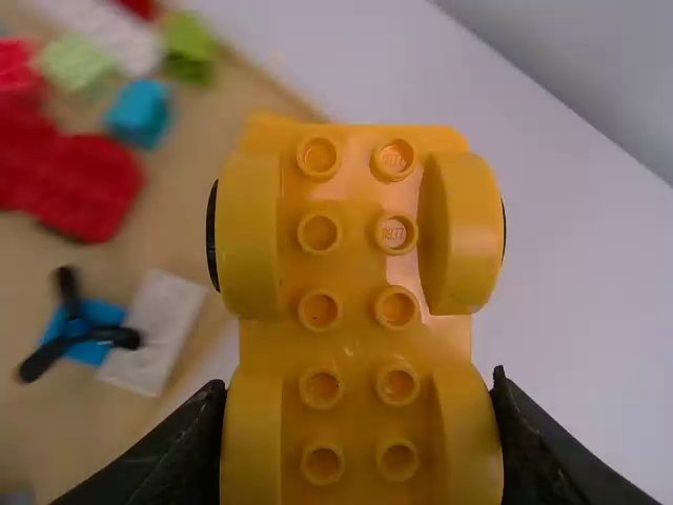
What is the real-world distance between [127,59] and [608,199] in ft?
1.192

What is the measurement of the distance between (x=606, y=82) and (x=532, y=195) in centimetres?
11.8

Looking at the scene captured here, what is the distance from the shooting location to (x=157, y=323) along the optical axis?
0.227 metres

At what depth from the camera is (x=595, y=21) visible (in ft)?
0.992

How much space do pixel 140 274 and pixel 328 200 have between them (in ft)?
0.656

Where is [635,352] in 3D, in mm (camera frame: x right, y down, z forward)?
(213, 71, 298)

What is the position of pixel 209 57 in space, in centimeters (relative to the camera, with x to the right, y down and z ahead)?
(-8.4, -12.4, 25.3)

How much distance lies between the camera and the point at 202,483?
7.6cm

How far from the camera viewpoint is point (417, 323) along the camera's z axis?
0.088m

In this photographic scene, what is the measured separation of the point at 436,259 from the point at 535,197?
0.269 metres

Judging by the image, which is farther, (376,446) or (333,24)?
(333,24)

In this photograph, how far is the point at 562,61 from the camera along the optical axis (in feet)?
1.108

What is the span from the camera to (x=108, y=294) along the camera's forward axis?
23.9 centimetres

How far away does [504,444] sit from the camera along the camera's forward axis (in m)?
0.080

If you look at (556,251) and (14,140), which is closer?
(14,140)

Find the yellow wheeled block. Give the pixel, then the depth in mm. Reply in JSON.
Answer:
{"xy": [358, 264], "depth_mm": 86}

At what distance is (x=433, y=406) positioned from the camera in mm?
84
